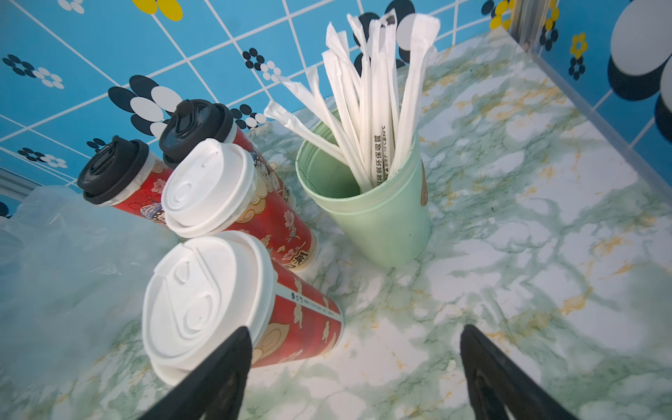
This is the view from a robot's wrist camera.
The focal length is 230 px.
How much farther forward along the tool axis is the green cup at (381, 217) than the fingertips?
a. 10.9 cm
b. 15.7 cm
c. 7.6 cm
a. 10.9 cm
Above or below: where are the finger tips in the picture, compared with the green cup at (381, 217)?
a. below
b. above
a. below
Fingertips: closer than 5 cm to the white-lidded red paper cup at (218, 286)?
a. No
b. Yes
a. No
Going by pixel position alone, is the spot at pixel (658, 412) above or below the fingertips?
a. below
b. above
a. below
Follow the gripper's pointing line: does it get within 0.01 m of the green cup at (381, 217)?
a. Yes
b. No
b. No
